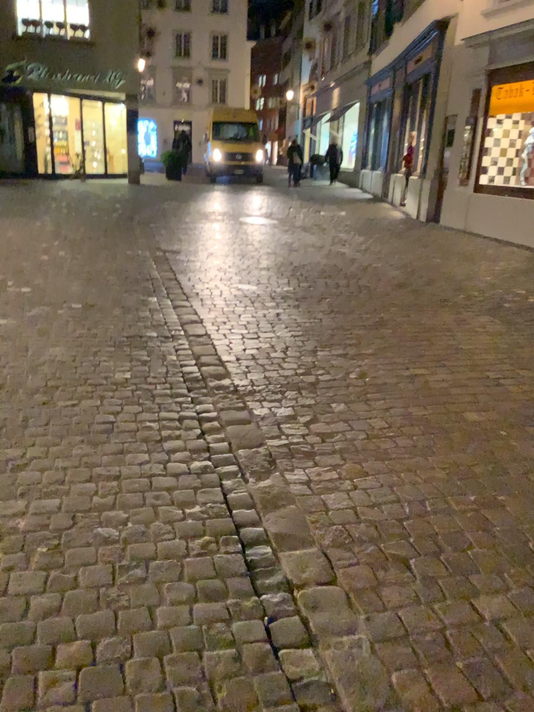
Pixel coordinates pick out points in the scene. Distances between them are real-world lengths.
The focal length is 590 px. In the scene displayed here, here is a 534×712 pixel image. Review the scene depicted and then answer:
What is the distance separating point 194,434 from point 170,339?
52.8 inches

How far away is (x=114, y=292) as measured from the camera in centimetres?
489

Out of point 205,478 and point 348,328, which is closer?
point 205,478

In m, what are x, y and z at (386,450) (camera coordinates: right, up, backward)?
(0.54, -0.46, -2.66)

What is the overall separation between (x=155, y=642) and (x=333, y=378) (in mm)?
2097

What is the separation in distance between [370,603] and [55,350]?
2.52 metres

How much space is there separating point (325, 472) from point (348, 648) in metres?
0.90

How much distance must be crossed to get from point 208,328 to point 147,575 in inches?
100

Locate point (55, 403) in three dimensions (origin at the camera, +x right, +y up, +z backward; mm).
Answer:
(-1022, -268, -2883)

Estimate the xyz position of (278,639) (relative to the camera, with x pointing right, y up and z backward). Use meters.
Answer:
(0.03, -0.80, -1.62)

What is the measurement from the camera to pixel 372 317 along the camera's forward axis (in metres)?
4.68

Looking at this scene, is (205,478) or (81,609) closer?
(81,609)

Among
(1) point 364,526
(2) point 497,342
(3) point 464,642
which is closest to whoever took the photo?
(3) point 464,642

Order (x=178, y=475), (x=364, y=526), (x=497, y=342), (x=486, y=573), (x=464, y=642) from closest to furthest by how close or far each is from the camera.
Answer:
1. (x=464, y=642)
2. (x=486, y=573)
3. (x=364, y=526)
4. (x=178, y=475)
5. (x=497, y=342)

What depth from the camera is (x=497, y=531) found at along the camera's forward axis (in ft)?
6.96

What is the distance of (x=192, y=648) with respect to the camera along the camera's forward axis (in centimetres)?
156

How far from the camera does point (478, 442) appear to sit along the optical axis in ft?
9.09

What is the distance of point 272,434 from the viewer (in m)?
2.77

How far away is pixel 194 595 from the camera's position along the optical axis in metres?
1.75

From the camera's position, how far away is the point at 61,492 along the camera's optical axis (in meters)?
2.17

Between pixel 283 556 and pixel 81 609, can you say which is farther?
pixel 283 556

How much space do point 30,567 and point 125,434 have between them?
0.91 m

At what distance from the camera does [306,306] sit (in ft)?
16.0
